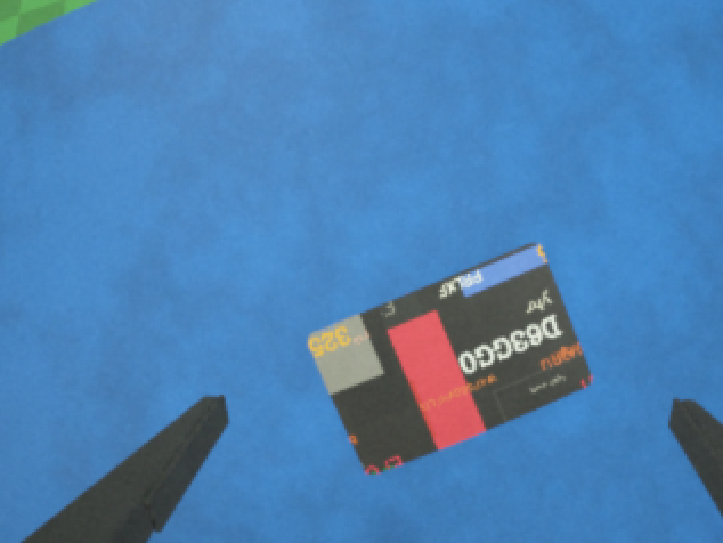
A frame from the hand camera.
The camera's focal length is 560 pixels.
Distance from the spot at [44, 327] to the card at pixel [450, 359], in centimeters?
16.1 cm.
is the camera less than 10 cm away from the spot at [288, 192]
No.
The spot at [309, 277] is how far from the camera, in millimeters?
193 mm.
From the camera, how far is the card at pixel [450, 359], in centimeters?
18.6 cm.
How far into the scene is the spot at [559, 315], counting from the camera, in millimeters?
182 mm.
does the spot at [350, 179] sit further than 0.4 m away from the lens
No.
